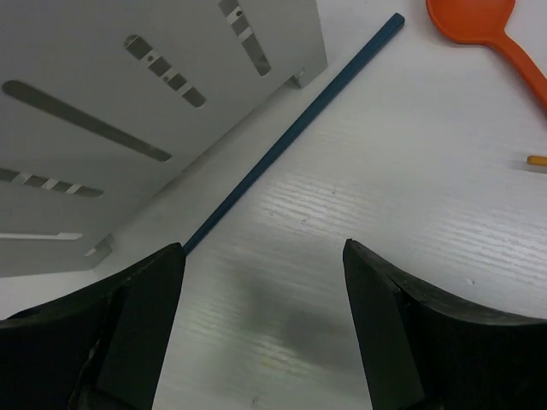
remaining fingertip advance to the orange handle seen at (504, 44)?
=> roughly 8.1 cm
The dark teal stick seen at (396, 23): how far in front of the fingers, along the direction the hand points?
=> roughly 10.5 cm
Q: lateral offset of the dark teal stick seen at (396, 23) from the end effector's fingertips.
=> 6.9 cm right
